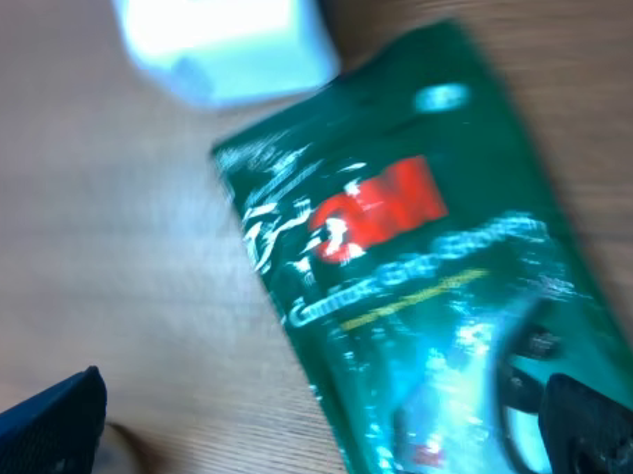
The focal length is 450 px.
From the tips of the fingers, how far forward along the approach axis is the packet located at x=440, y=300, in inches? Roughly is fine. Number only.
3
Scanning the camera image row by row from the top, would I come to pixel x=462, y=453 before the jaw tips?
no
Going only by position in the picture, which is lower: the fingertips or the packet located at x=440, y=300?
the fingertips
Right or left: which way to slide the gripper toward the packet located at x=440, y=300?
right
